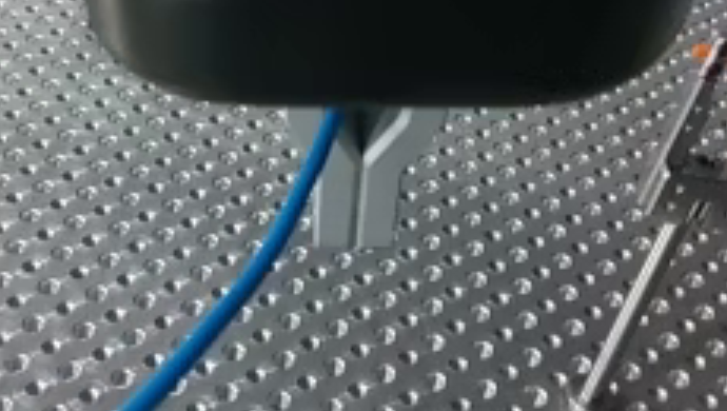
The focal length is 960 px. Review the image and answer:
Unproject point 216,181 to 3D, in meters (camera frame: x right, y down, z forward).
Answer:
(-0.070, -0.011, 0.455)

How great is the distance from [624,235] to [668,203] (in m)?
0.164

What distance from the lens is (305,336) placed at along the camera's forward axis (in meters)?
0.390

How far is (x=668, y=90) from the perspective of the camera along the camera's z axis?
1.896 feet

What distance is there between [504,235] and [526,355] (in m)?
0.070

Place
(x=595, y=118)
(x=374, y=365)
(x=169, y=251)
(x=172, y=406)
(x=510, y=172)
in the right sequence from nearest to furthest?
1. (x=172, y=406)
2. (x=374, y=365)
3. (x=169, y=251)
4. (x=510, y=172)
5. (x=595, y=118)

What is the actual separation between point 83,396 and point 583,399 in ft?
0.625

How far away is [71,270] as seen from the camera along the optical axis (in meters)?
0.397

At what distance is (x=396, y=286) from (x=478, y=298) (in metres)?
0.036

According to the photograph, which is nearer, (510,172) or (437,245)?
(437,245)

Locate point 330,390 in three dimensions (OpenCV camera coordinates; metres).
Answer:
(-0.013, 0.071, 0.373)

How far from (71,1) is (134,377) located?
28.1 cm

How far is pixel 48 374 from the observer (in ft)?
1.167

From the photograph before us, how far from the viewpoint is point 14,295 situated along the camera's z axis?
0.382 metres

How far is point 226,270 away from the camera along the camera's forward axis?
1.350 ft

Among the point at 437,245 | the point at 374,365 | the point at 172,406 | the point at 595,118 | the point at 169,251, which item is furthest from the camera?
the point at 595,118

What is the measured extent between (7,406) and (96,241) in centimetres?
9.1

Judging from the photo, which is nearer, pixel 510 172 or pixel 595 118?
pixel 510 172

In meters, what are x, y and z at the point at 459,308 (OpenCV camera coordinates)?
(0.041, 0.044, 0.416)

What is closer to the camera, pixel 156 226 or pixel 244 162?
pixel 156 226

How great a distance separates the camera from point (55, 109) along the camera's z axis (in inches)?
18.75

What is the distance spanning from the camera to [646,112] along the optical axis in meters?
0.554

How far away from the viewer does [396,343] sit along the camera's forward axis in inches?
15.57
